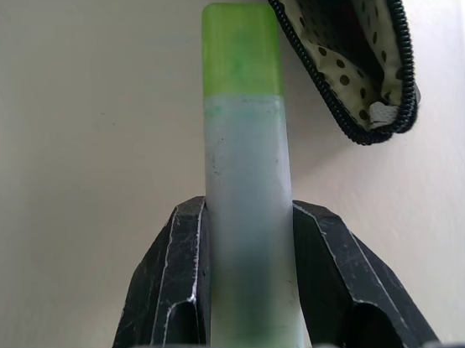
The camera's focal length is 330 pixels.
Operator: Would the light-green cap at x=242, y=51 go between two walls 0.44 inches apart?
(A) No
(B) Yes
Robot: A
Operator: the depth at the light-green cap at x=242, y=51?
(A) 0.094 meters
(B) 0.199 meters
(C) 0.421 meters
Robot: A
